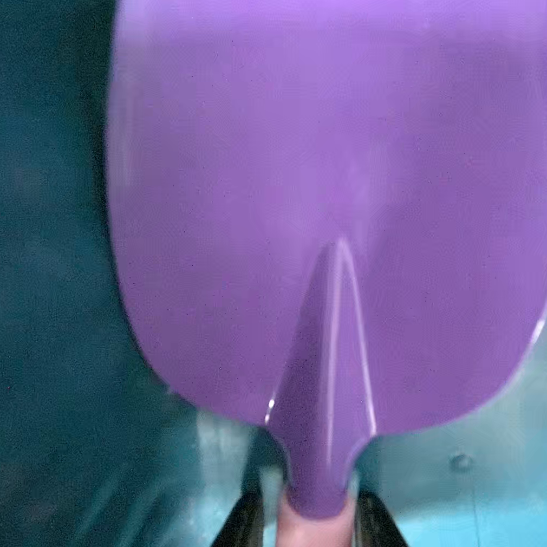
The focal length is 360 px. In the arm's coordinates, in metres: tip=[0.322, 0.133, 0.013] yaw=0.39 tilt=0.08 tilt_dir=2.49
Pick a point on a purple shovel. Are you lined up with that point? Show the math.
Purple shovel: pixel (351, 128)
Going straight down, the gripper lands at: (319, 513)
Offset right in the picture ≈ 0.005 m
Offset up in the picture ≈ 0.085 m
Picture right, in the arm's axes = (cos(yaw), sin(yaw)) = (cos(0.39), sin(0.39)) = (0.925, 0.380)
Picture up, in the arm's axes = (-sin(yaw), cos(yaw)) = (-0.380, 0.925)
Move = offset right × picture right + offset up × picture up = 0.005 × (0.925, 0.380) + 0.085 × (-0.380, 0.925) = (-0.028, 0.081) m
Goal = tip + move = (0.322, 0.133) + (-0.028, 0.081) = (0.294, 0.214) m
Distance to move = √((-0.028)² + 0.081²) = 0.086 m
Lined up (within 0.02 m)? 0.086 ≥ 0.02, so no
